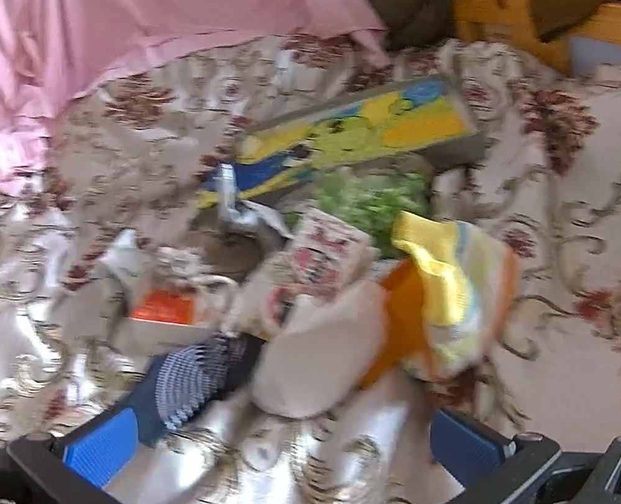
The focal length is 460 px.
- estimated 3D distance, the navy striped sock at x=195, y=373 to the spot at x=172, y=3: 109.0 centimeters
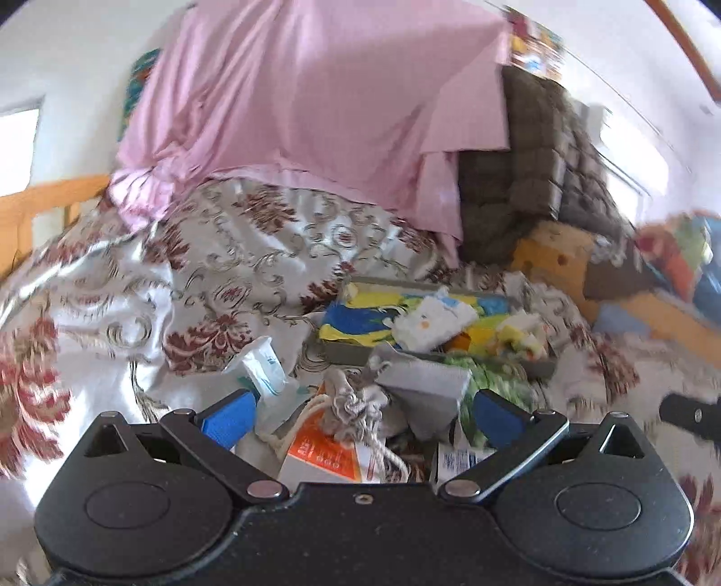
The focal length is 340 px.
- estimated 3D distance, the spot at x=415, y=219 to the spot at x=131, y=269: 71.9 centimeters
